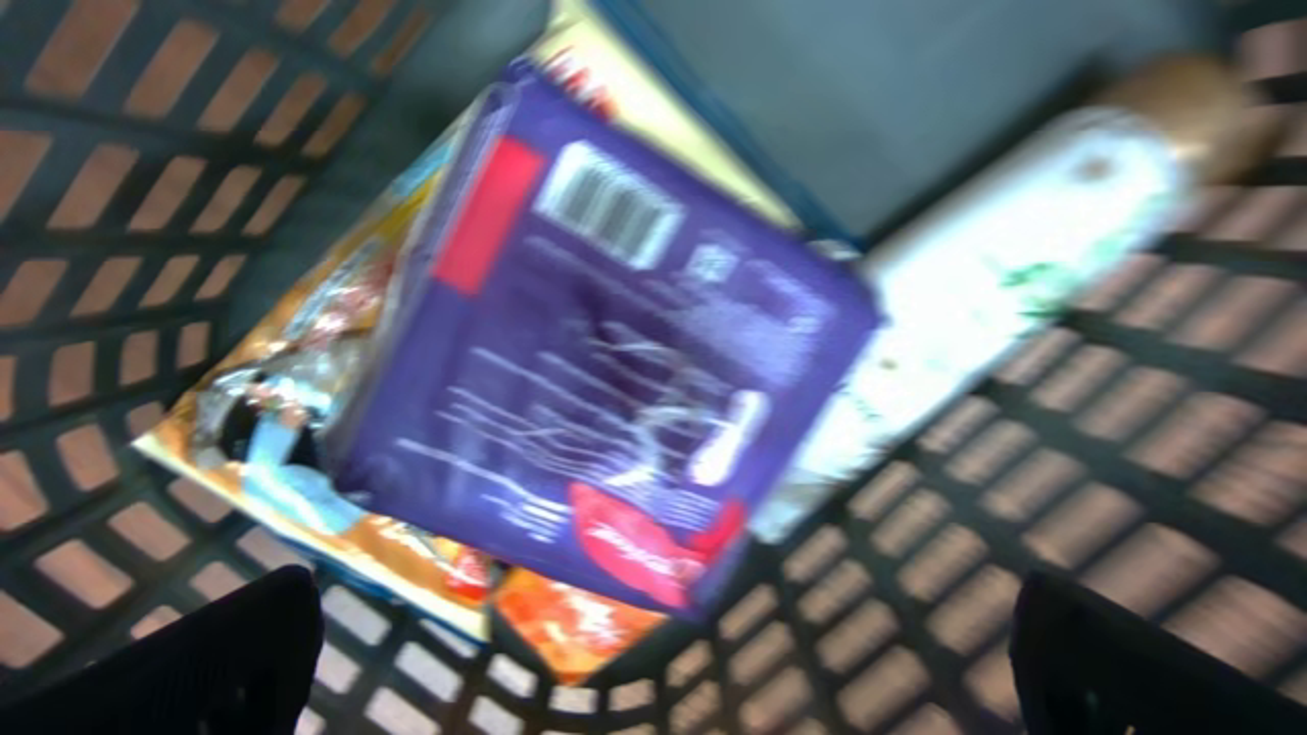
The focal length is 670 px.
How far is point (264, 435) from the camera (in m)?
0.22
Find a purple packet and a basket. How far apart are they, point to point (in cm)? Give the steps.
Purple packet: at (627, 335), depth ≈ 17.7 cm
Basket: at (1105, 470), depth ≈ 18.7 cm
Gap in the image plane ≈ 14.1 cm
Depth gap = 18.7 − 17.7 = 1.0 cm
Distance = √(gap in the image plane² + depth gap²) = √(14.1² + 1.0²) = 14.1 cm
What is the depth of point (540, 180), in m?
0.16
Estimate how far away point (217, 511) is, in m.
0.23
